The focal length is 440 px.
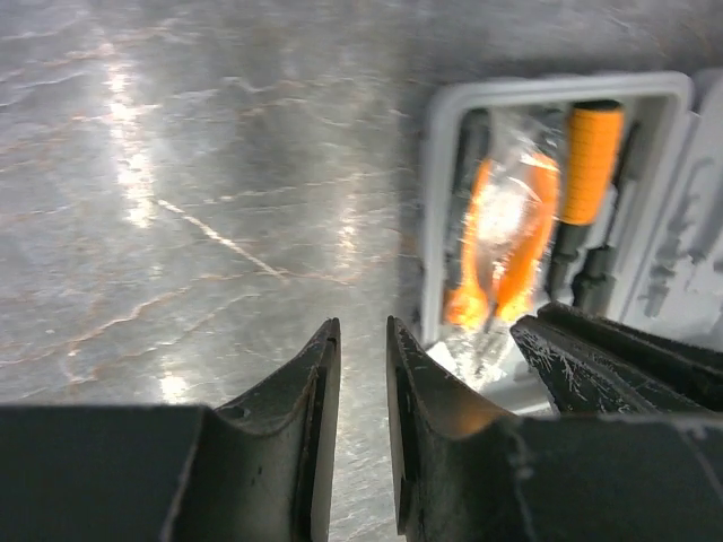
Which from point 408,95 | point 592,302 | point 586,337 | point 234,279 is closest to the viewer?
point 586,337

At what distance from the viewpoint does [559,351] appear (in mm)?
153

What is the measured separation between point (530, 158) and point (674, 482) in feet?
0.573

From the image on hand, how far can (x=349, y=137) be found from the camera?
18.4cm

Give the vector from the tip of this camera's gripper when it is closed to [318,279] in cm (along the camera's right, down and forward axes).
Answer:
(-2.3, -1.6, 6.7)

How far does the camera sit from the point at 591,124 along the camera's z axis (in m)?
0.187

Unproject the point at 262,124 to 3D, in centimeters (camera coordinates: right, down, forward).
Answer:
(-4.1, -5.8, 17.2)

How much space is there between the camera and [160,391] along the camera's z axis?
0.740ft

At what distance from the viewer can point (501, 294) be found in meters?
0.225

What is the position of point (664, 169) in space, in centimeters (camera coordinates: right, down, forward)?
(14.1, -4.9, 20.9)

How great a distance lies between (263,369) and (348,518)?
17.4cm

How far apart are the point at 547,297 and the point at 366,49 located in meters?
0.159

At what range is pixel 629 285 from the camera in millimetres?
250

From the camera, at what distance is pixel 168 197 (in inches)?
6.97

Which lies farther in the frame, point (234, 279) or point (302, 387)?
point (234, 279)

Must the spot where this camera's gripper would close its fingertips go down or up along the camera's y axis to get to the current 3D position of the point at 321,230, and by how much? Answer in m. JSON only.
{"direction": "up", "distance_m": 0.039}

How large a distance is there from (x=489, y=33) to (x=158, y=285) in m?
0.176

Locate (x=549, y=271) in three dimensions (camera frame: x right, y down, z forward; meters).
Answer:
(0.096, 0.000, 0.235)

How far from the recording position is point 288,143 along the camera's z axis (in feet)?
0.587

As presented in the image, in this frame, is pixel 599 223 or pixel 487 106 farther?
pixel 599 223

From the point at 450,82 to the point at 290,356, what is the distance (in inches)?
6.08

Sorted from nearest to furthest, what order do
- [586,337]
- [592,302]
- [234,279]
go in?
[586,337], [234,279], [592,302]

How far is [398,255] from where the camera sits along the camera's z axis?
0.222 meters

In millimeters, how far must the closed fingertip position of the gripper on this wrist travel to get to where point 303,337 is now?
90

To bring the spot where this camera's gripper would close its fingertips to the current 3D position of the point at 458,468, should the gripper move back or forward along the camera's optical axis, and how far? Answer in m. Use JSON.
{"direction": "back", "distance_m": 0.105}

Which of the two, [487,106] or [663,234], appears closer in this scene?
[487,106]

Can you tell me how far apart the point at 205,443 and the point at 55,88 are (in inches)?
6.57
